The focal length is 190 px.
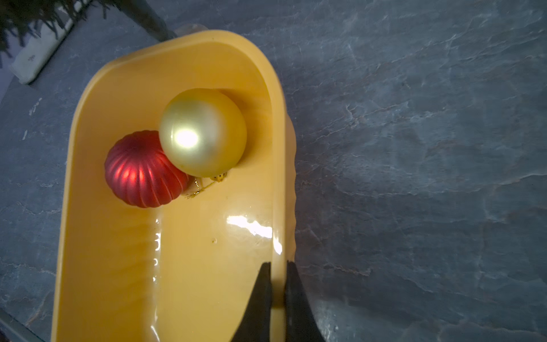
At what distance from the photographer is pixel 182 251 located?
171 millimetres

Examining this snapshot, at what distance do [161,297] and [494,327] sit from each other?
24.6 centimetres

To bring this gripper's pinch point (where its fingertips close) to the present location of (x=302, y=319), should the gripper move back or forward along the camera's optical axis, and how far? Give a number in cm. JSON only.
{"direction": "back", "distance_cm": 3.3}

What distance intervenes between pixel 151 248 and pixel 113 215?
4.3 centimetres

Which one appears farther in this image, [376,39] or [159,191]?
[376,39]

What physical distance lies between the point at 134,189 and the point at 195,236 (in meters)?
0.060

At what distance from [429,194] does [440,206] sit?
1.0cm

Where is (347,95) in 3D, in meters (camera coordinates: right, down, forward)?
(0.070, -0.063, 0.185)

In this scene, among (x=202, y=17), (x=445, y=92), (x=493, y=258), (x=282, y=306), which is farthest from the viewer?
(x=202, y=17)

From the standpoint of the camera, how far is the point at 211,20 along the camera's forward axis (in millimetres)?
275

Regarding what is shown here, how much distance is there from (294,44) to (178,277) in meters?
0.252

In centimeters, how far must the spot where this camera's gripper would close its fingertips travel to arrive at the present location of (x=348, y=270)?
8.2

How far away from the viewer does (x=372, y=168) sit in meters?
0.162

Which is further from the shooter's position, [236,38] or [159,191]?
[159,191]

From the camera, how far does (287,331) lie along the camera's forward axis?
2.55 inches

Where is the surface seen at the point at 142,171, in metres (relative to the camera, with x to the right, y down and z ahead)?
(-0.095, 0.003, 0.137)

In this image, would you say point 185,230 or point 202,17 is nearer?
point 185,230

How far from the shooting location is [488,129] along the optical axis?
145mm

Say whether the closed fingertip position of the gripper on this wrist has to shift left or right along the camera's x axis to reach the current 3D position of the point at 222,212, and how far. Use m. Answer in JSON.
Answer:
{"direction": "left", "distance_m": 0.045}

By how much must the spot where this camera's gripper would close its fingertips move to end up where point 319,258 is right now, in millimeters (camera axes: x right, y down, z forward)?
(36, 20, 61)

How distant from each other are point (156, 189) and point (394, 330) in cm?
19.4

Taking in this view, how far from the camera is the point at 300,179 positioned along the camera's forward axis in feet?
0.583

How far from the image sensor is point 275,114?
90 mm

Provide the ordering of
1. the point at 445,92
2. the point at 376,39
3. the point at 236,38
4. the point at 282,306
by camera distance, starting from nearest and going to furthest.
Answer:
1. the point at 282,306
2. the point at 236,38
3. the point at 445,92
4. the point at 376,39

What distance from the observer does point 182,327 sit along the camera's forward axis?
0.163 meters

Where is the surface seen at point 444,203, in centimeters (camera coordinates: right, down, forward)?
(12.6, 2.6, 14.2)

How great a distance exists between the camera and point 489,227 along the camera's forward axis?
0.131m
